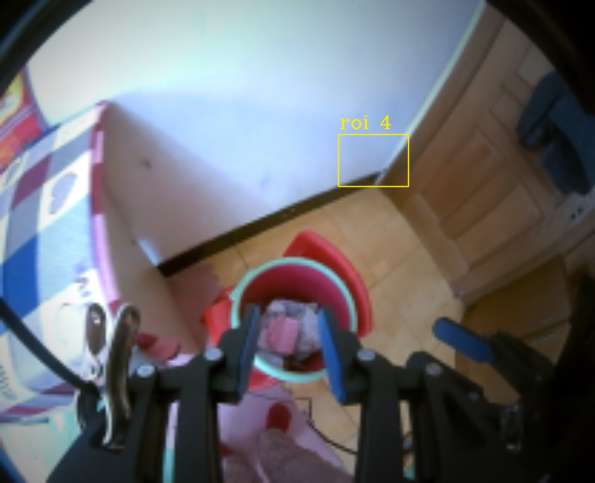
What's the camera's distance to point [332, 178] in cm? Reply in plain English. Roughly 101.4 centimetres from the viewpoint.
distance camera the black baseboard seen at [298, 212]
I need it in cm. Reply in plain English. Its depth is about 109.6 centimetres.
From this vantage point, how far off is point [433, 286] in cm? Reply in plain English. The camera is 113.5 centimetres from point [433, 286].
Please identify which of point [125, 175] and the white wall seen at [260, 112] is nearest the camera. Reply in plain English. Point [125, 175] sits closer.
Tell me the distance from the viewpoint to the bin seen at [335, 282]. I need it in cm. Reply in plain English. That's 48.1 centimetres.
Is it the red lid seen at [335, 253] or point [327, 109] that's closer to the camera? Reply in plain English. That's the red lid seen at [335, 253].
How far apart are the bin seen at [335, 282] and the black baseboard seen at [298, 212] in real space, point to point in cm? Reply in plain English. About 67.2 centimetres, straight-line.
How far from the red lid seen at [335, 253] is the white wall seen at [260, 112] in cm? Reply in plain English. Around 39.3 centimetres, point to point.
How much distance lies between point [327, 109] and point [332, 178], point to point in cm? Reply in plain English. roughly 43.9 centimetres
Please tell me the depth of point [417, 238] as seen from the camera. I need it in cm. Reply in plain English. I'd estimate 127.3 centimetres.
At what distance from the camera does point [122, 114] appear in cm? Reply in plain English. The camera is 28.1 centimetres from point [122, 114].
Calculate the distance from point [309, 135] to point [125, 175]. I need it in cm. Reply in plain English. Around 55.5 centimetres.
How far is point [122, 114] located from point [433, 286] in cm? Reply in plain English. I get 151.2 centimetres.
